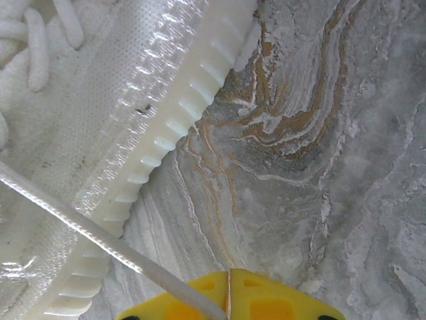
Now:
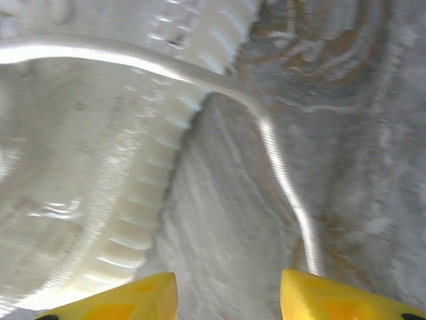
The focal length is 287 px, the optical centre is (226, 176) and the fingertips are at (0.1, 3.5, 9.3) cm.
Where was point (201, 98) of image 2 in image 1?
[162, 156]
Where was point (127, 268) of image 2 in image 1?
[72, 317]
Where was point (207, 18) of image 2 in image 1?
[176, 90]
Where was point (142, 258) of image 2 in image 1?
[88, 304]
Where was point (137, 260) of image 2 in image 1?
[83, 307]
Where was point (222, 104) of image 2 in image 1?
[182, 159]
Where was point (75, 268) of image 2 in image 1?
out of view
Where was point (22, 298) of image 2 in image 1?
out of view
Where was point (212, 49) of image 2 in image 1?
[178, 117]
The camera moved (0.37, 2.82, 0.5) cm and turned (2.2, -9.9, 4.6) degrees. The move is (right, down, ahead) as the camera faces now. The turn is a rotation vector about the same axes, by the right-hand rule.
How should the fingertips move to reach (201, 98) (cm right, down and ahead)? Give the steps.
Same point in image 1: (162, 156)
Lens distortion: small
With the camera's turn undone = (162, 156) rotated by (-2.2, 9.9, -4.6) degrees = (212, 171)
Shift in y = 171 - 98 = 73 px
Pixels from centre = 171 - 176 = -5 px
Depth = (focal length * move down - pixels from centre * move ahead) / shift = (287 * 2.82 - (-5) * 0.5) / 73 = (809.34 - (-2.5)) / 73 = 811.84 / 73 = 11.1 cm
Right of the camera = (x - centre x) * depth / focal length = (201 - 226) * 11.1 / 287 = -1.0 cm
Down from the camera = (y - centre y) * depth / focal length = (98 - 176) * 11.1 / 287 = -3.0 cm
From the fingertips = (right, down, depth) - fingertips = (-1.0, -3.0, 11.1) - (0.1, 3.5, 9.3) = (-1.1, -6.5, 1.8) cm
Would the fingertips close on that exact spot? no
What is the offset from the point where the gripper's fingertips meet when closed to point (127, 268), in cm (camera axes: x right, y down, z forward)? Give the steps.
Same point in image 1: (72, 317)
Lens distortion: small
With the camera's turn undone = (72, 317) rotated by (-2.2, 9.9, -4.6) degrees = (140, 330)
Shift in y = 330 - 268 = 62 px
Pixels from centre = 330 - 176 = 154 px
Depth = (focal length * move down - pixels from centre * move ahead) / shift = (287 * 2.82 - 154 * 0.5) / 62 = (809.34 - 77) / 62 = 732.34 / 62 = 11.8 cm
Right of the camera = (x - centre x) * depth / focal length = (127 - 226) * 11.8 / 287 = -4.1 cm
Down from the camera = (y - centre y) * depth / focal length = (268 - 176) * 11.8 / 287 = 3.8 cm
From the fingertips = (right, down, depth) - fingertips = (-4.1, 3.8, 11.8) - (0.1, 3.5, 9.3) = (-4.2, 0.3, 2.5) cm
Would the fingertips close on that exact spot? no
